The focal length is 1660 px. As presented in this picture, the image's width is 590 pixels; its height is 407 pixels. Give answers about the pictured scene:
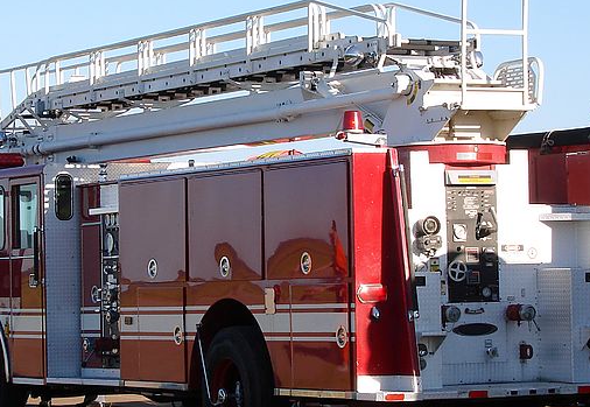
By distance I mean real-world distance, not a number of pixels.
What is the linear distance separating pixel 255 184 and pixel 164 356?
6.54 feet

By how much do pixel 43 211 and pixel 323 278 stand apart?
454cm

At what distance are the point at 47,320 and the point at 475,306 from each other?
16.3 feet

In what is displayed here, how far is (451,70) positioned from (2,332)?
5.93m

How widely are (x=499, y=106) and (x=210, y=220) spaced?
2.64 m

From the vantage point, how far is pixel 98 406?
62.1 feet

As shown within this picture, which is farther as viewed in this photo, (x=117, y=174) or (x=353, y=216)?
(x=117, y=174)

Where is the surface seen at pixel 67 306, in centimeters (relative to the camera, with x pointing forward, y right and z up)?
(1597, -219, -99)

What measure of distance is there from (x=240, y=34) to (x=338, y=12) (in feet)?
4.44

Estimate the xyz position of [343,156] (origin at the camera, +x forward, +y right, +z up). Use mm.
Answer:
(12227, 356, 343)

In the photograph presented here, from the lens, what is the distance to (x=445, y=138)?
502 inches

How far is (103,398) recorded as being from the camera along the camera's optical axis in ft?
57.1

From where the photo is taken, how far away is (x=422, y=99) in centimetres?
1269

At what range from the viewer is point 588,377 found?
1282cm

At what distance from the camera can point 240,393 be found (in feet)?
43.9

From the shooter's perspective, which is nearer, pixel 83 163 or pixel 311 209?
pixel 311 209

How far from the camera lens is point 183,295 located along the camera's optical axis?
1405 cm

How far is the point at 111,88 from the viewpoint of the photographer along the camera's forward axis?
53.6ft

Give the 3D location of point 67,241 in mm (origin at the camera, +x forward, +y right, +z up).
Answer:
(16036, -2203, -372)

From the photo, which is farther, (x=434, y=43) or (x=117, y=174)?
(x=117, y=174)

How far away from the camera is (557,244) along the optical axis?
13.0 meters
